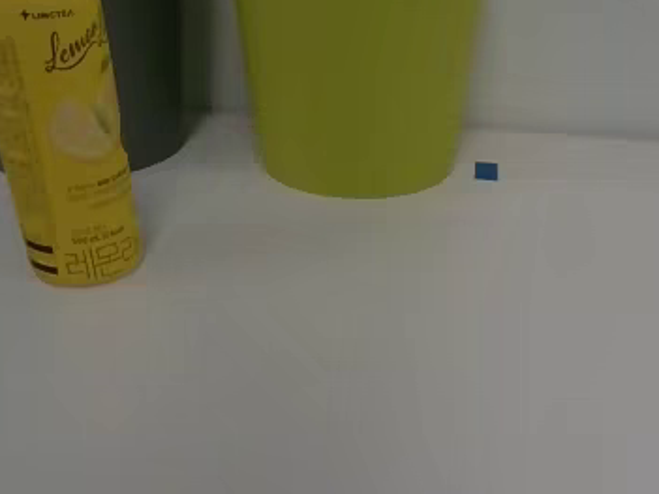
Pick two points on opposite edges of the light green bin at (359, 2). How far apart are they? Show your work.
Actual size: about 16.4 cm
Edge pixels: (239, 12), (476, 24)
Size in the image = sqrt((476 - 239)^2 + (24 - 12)^2) = 237 px
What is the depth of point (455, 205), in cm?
54.4
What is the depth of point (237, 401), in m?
0.350
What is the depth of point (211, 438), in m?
0.328
